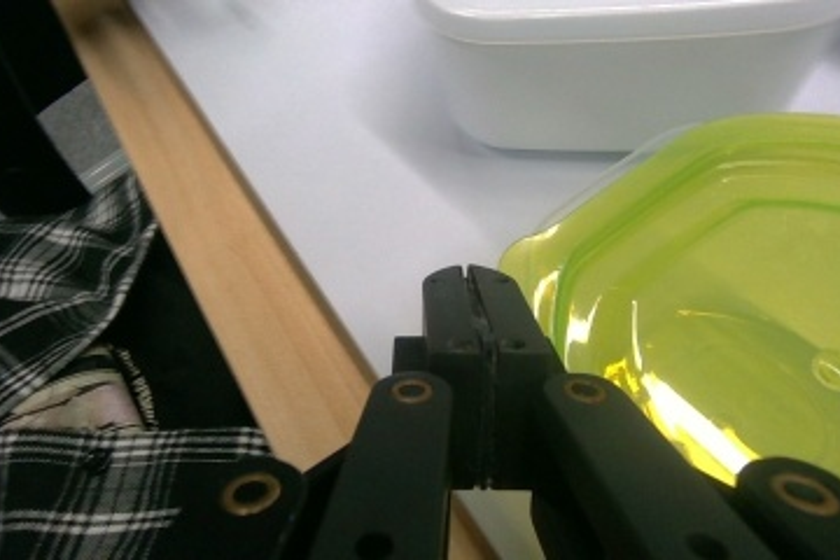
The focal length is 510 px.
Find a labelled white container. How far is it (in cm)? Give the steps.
Location: (577, 75)
Endpoints: (442, 75), (806, 75)
Size in the image = 806 - 442 = 364 px
True size ~ 10.6 cm
Depth = focal length * true size / size in the image = 510 * 10.6 / 364 = 14.9 cm
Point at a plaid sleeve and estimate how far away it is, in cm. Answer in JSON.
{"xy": [29, 288], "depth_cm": 27.2}
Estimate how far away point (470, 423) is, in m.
0.08
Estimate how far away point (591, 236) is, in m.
0.16
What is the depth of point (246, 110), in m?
0.23
